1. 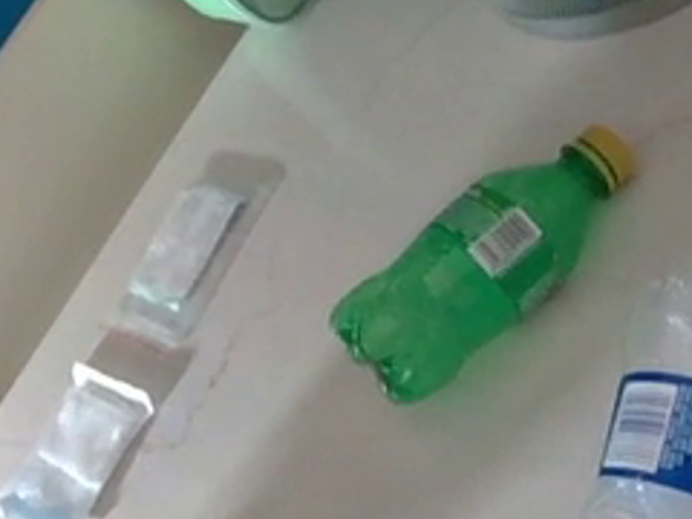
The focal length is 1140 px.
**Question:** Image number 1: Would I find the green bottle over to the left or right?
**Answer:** right

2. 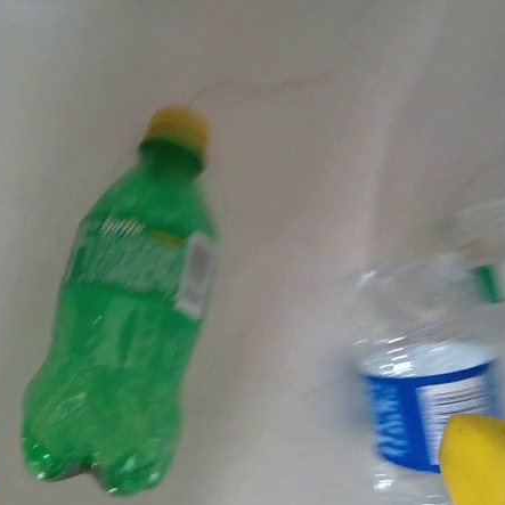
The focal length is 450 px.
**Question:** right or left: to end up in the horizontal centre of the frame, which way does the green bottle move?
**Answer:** right

